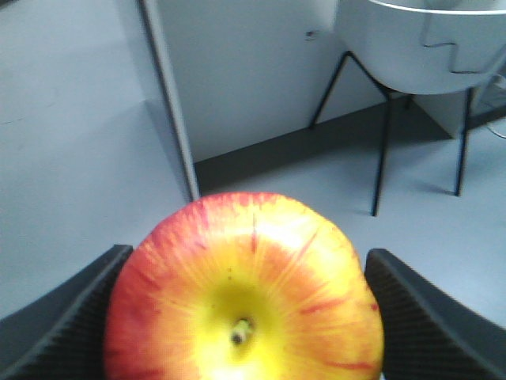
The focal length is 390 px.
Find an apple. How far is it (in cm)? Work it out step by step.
Position in the image: (245, 292)
Opposite edges: (114, 286), (368, 286)
Apparent size = 368 - 114 = 254 px
Physical size ≈ 6.5 cm
Distance = focal length * physical size / apparent size = 390 * 6.5 / 254 = 10.0 cm
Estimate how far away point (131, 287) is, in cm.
9.8
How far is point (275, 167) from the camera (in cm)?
161.8
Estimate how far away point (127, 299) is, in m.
0.096
